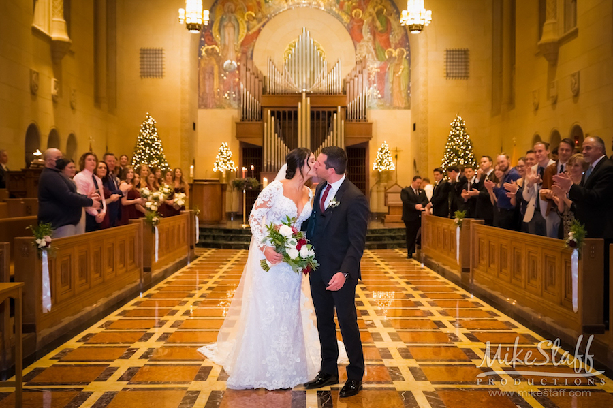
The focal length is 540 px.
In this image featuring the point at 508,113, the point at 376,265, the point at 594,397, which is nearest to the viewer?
the point at 594,397

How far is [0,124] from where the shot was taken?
36.3 ft

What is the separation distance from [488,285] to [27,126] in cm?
1039

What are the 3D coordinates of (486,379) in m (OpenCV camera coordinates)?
(1.39, 1.36, 4.15)

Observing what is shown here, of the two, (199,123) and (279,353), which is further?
(199,123)

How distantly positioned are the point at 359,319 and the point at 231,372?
2482 millimetres

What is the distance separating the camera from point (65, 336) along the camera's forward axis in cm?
527

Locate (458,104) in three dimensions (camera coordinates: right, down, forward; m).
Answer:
(5.06, -3.30, 17.86)

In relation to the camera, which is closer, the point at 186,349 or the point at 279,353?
the point at 279,353

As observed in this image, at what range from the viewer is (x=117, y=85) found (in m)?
17.7

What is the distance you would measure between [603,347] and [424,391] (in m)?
1.73

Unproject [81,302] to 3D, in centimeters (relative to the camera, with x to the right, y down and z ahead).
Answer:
(-247, 108, 589)

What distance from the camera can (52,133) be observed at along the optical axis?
1359 centimetres

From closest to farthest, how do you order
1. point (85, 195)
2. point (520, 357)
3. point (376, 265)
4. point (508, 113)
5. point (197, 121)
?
point (520, 357)
point (85, 195)
point (376, 265)
point (508, 113)
point (197, 121)

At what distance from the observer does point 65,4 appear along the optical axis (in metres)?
14.4

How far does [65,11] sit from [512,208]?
41.9 ft

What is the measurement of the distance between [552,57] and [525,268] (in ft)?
28.7

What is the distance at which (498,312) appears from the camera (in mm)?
6453

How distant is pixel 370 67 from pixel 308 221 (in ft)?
52.9

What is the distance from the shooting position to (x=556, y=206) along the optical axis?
19.9 feet

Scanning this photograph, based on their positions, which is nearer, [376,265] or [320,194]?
[320,194]

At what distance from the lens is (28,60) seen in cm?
1220

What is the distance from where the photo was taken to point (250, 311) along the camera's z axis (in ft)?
13.2
